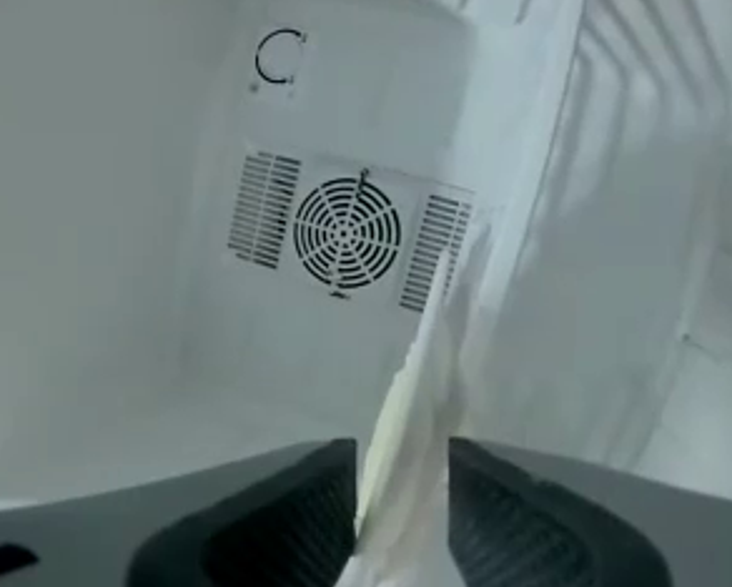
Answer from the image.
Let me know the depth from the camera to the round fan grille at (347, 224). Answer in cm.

Somewhere near 26.6 centimetres.

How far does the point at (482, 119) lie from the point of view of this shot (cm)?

Estimated at 23.3 centimetres.

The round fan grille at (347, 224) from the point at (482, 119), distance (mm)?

I'd say 120 millimetres.

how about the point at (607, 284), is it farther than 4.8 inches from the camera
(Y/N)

Y

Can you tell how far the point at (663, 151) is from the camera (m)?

Around 0.213 metres.

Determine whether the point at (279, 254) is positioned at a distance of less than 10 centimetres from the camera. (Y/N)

N

